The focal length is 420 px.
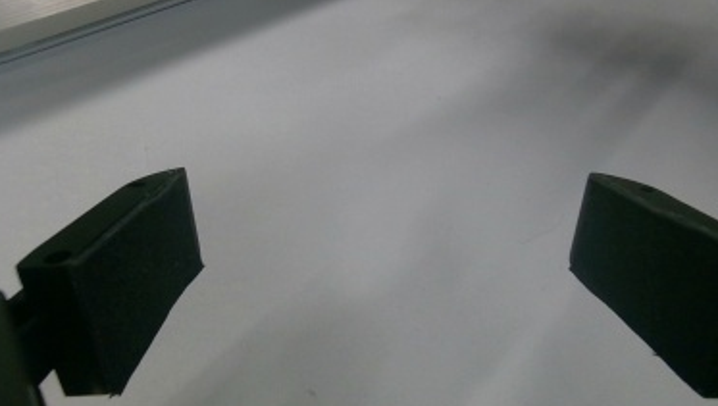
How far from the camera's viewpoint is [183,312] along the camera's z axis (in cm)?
13.2

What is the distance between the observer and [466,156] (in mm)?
185

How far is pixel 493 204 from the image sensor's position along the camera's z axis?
0.171 m

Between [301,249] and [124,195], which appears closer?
[124,195]

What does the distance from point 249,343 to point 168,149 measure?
89 mm

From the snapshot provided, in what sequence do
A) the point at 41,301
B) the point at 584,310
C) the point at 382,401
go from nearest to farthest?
1. the point at 41,301
2. the point at 382,401
3. the point at 584,310

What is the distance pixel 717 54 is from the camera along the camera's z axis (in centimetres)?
26.0

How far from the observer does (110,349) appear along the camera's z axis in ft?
0.218

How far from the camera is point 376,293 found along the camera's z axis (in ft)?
0.470

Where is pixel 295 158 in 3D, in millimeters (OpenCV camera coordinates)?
(-27, -19, 174)

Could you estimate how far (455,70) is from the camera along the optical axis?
221mm

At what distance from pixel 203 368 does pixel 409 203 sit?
93 mm

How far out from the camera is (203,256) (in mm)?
144

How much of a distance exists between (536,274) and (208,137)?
0.464ft

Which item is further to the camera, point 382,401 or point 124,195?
point 382,401

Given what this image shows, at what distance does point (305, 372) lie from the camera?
0.126 metres

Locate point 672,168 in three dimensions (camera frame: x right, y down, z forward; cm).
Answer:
(14.7, -1.6, 19.5)

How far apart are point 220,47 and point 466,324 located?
0.176 m

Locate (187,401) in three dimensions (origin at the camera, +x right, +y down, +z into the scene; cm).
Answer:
(-4.9, 5.6, 11.8)

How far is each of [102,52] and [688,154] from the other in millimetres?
289

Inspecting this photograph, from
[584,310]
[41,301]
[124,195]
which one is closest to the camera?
[41,301]

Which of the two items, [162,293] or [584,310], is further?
[584,310]

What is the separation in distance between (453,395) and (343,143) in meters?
0.107
